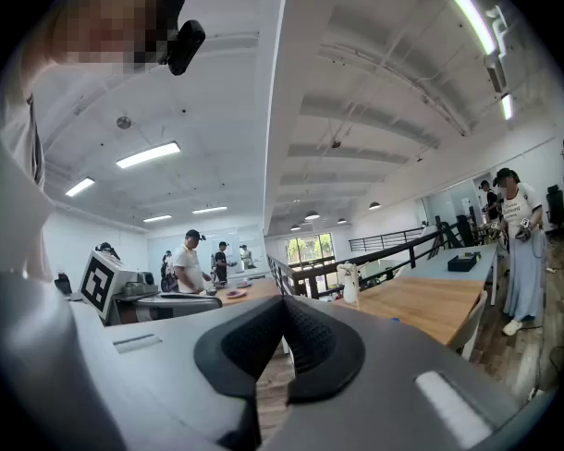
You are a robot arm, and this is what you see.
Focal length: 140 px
Prompt: Tell me how far into the scene the point at (x=233, y=227) sits, measured from the camera.
Response: 5.60 m

Prompt: Tell me how far into the scene the point at (x=176, y=136) sits, measured from the camera.
Response: 2.23 m

Prompt: Tell me how far into the scene the point at (x=364, y=152) sits, measured from the camera.
Response: 3.93 m

Prompt: Tell me how far into the scene the point at (x=365, y=185) sits, measured from the camera.
Response: 6.44 m

Prompt: Tell me how far into the scene the point at (x=246, y=213) sits, measured from the camera.
Response: 5.74 m

Prompt: Tell me how far into the scene the point at (x=294, y=176) sits, measured from the camera.
Response: 4.92 m

Prompt: What's the distance to the point at (x=199, y=134) from the camera position?
Response: 2.42 m

Prompt: Not the pixel distance, the real one: how far is the point at (x=246, y=213) from the point at (x=176, y=136)?
Response: 3.84 m

